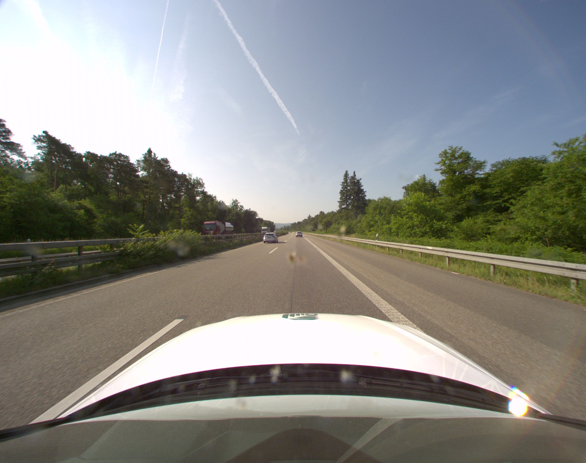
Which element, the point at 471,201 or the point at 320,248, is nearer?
the point at 320,248

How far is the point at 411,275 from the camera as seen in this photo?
7752 millimetres

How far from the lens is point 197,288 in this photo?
6258mm

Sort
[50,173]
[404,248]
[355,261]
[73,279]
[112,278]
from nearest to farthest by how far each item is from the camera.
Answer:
[73,279]
[112,278]
[355,261]
[404,248]
[50,173]

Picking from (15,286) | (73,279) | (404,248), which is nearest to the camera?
(15,286)

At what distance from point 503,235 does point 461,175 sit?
17.7 metres

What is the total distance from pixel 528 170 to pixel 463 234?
65.8 ft

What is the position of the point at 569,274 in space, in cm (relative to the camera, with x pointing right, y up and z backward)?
(597, -95, -480)

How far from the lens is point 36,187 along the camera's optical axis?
31505 millimetres

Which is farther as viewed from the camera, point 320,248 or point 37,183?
point 37,183

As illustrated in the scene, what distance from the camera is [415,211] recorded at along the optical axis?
1972 cm

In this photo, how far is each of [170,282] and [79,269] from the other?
3.15 m

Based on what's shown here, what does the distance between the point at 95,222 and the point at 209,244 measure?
33.5 m

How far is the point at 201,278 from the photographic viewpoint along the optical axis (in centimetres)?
754

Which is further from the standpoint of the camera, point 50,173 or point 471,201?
point 50,173

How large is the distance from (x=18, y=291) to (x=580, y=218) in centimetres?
2230

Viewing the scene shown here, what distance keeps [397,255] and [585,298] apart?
8439mm

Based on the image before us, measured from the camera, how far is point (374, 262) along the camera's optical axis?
423 inches

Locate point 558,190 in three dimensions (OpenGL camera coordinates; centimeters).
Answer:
(1646, 248, -1383)

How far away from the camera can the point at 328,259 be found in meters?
11.8

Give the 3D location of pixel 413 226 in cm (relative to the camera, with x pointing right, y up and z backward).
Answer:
(1060, 34, -1991)

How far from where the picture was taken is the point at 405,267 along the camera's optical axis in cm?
909

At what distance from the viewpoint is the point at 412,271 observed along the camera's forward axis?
812 cm
